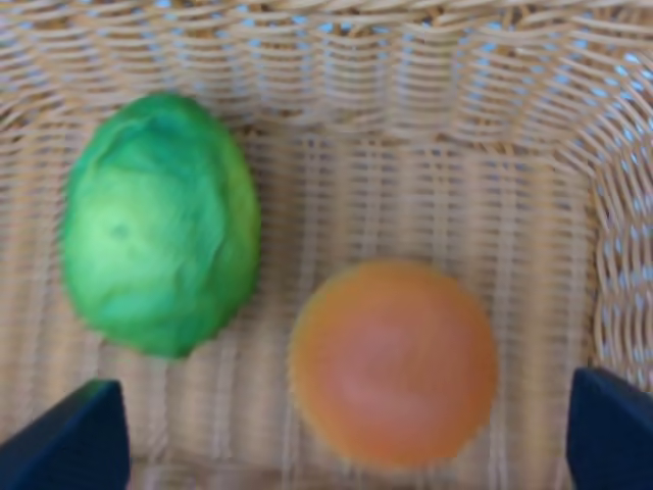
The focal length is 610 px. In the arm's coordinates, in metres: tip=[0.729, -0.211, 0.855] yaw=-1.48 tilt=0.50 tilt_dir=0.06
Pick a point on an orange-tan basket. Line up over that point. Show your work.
Orange-tan basket: at (463, 135)
Going straight down, the gripper lands at: (337, 376)
Error right in the image ≈ 0.051 m
Error up in the image ≈ 0.087 m
Image right, in the arm's axes = (cos(yaw), sin(yaw)) = (cos(-1.48), sin(-1.48)) = (0.091, -0.996)
Image up, in the arm's axes = (-sin(yaw), cos(yaw)) = (0.996, 0.091)
Move = error right × image right + error up × image up = 0.051 × (0.091, -0.996) + 0.087 × (0.996, 0.091) = (0.091, -0.043) m
Target = tip + move = (0.729, -0.211) + (0.091, -0.043) = (0.820, -0.254) m
Distance to move = √(0.091² + (-0.043)²) = 0.101 m
Lined up before moving (within 0.02 m)? 0.101 ≥ 0.02, so no
